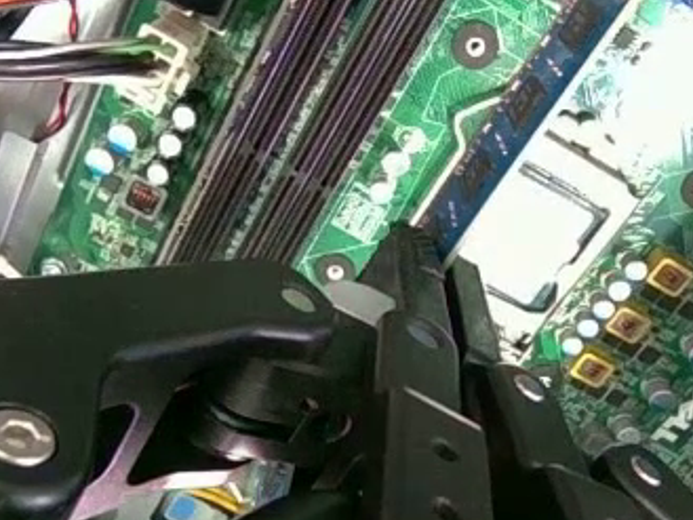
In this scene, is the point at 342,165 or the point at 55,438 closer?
the point at 55,438

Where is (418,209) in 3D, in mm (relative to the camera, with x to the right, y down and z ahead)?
(20, -14, 235)

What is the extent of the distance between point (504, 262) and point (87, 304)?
16.2cm

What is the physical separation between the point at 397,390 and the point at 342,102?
0.13 metres

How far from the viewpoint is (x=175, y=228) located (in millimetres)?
234

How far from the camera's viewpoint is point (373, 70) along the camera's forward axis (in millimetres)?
218

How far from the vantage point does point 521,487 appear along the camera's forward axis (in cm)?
10.5

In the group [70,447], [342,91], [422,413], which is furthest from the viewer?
[342,91]

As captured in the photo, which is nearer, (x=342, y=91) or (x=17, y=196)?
(x=342, y=91)

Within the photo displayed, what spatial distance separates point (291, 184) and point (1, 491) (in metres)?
0.17

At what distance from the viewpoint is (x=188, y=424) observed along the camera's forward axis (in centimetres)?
11.4

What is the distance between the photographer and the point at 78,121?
0.24m

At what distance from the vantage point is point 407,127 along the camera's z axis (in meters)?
0.23

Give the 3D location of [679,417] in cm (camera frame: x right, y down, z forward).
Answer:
(10.7, 5.1, 26.4)

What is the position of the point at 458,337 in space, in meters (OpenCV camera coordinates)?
(0.019, 0.013, 0.139)

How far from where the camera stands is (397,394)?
102 millimetres

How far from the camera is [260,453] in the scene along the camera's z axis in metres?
0.12

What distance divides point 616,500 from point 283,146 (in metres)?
0.15

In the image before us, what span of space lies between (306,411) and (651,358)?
173 mm

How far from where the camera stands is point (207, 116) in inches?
9.02

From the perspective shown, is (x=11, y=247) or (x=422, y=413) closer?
(x=422, y=413)

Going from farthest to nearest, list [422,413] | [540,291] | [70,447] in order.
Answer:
[540,291] → [422,413] → [70,447]

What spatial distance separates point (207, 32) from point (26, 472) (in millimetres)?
170
